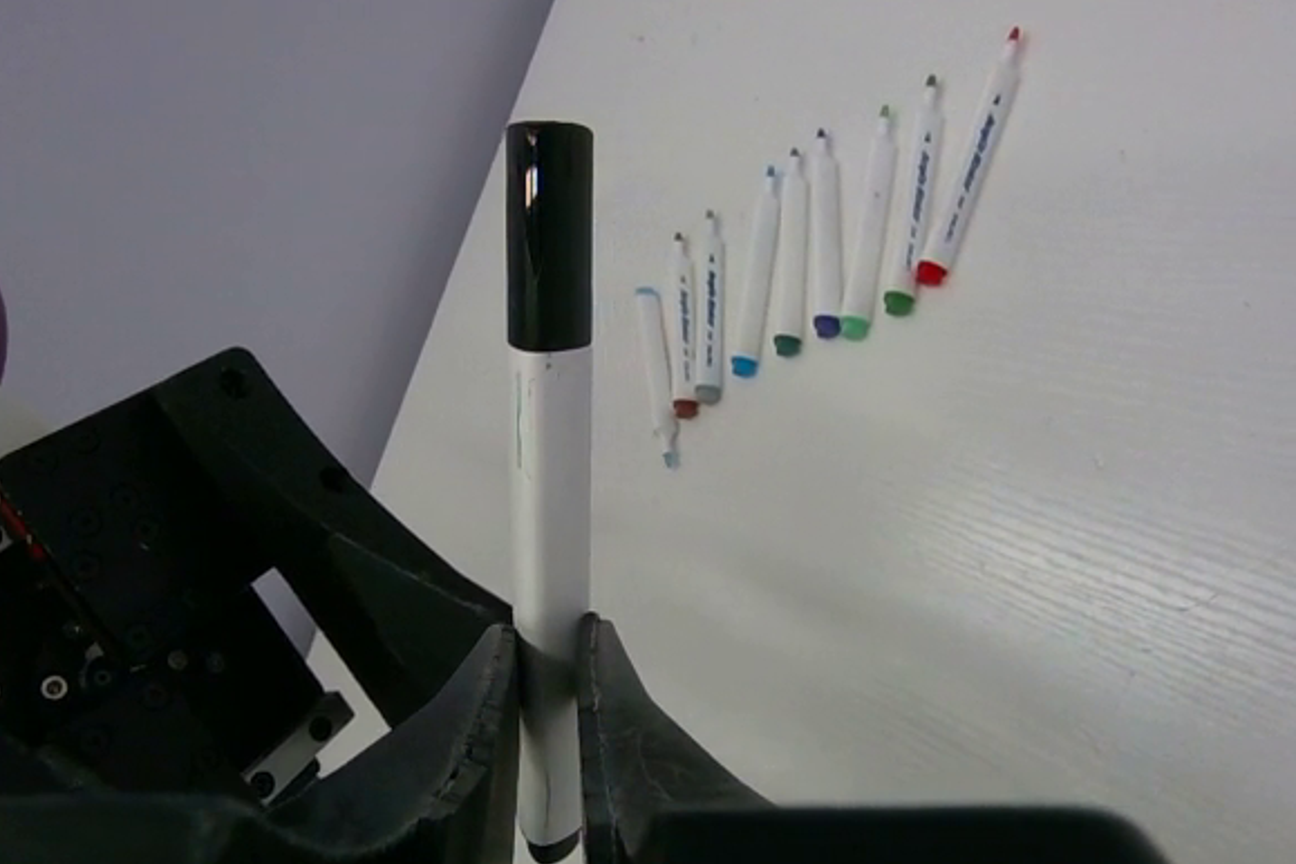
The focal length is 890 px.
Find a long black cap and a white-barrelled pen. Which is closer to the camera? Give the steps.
Long black cap: at (547, 153), depth: about 11.6 cm
White-barrelled pen: at (860, 292), depth: about 38.7 cm
Compare the depths: 11.6 < 38.7
Answer: long black cap
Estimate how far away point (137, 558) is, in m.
0.192
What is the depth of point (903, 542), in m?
0.355
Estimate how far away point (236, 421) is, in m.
0.196
